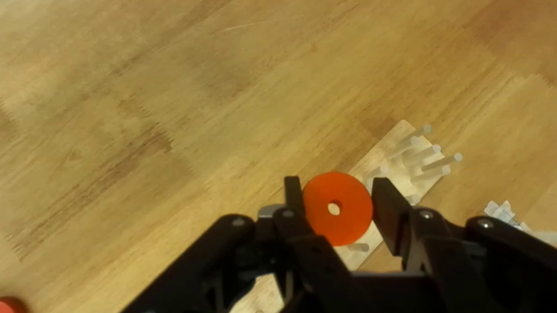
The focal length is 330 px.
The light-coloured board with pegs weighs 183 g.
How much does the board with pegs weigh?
The board with pegs weighs 183 g.

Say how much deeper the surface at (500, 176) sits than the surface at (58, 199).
roughly 1.6 inches

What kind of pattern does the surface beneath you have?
It has a wood grain pattern with darker streaks running diagonally.

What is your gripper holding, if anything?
An orange disk with a hole

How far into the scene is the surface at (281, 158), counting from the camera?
roughly 10.8 inches

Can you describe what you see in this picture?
A black gripper holds an orange disk with a hole in its centre above a wooden surface, with a light-coloured pegged board behind it and part of another reddish-orange object at the lower left.

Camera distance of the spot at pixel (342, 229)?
roughly 6.6 inches

